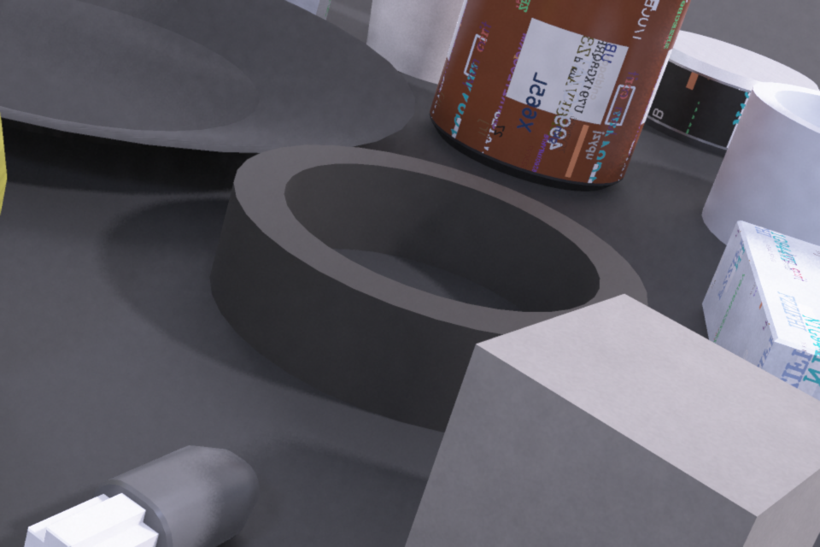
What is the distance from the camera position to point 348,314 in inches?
10.00

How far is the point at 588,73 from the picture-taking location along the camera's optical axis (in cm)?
41.6

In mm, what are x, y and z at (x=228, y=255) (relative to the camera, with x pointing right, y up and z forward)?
(-40, 4, 279)

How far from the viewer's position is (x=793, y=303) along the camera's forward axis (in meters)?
0.308

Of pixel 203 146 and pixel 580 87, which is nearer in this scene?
pixel 203 146

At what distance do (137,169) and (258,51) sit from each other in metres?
0.124

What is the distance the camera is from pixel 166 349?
0.847ft

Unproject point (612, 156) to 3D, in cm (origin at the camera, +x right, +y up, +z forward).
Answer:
(6.9, 4.0, 43.6)

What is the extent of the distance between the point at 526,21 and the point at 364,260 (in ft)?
0.408

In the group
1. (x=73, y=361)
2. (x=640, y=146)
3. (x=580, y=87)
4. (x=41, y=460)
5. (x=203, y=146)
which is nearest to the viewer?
(x=41, y=460)

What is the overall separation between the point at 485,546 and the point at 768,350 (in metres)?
0.117

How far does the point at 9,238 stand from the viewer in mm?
283

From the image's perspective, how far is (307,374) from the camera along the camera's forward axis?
0.262 metres

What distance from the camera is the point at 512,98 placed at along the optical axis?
1.385 ft

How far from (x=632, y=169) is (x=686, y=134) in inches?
2.78

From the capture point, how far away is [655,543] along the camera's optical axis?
0.176 m

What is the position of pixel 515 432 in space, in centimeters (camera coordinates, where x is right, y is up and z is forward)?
(1.5, -2.3, 18.7)

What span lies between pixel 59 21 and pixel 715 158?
0.274 meters

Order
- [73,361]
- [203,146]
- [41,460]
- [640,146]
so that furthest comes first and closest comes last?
[640,146] > [203,146] > [73,361] > [41,460]

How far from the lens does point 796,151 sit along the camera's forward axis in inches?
16.16

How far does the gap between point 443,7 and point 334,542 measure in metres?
0.325

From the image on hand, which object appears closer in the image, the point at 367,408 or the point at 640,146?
the point at 367,408
